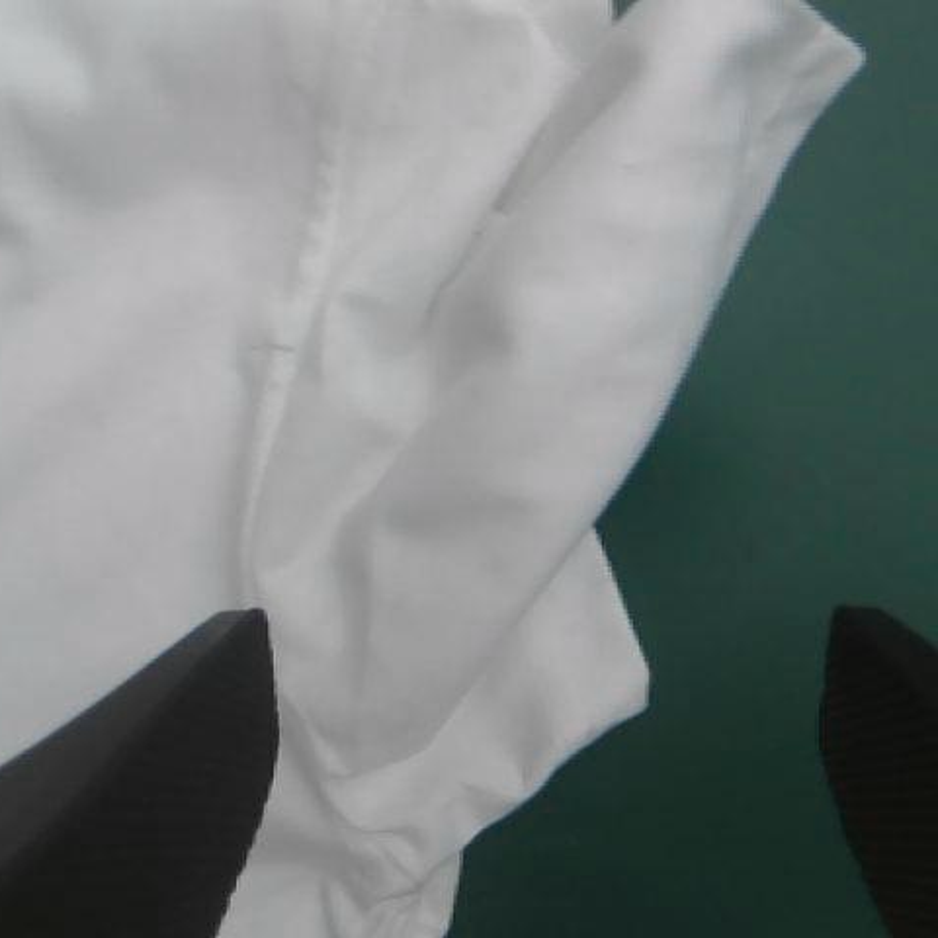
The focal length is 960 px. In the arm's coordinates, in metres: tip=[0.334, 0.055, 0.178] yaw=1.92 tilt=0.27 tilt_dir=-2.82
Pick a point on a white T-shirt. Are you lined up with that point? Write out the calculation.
White T-shirt: at (309, 301)
Where the gripper would land: (534, 546)
Error right in the image ≈ -0.050 m
Error up in the image ≈ 0.049 m
Image right, in the arm's axes = (cos(yaw), sin(yaw)) = (cos(1.92), sin(1.92)) = (-0.342, 0.940)
Image up, in the arm's axes = (-sin(yaw), cos(yaw)) = (-0.940, -0.342)
Move = error right × image right + error up × image up = -0.050 × (-0.342, 0.940) + 0.049 × (-0.940, -0.342) = (-0.029, -0.064) m
New position = tip + move = (0.334, 0.055) + (-0.029, -0.064) = (0.305, -0.009) m
Length of the move = √((-0.029)² + (-0.064)²) = 0.070 m
Lined up (within 0.02 m)? 0.070 ≥ 0.02, so no
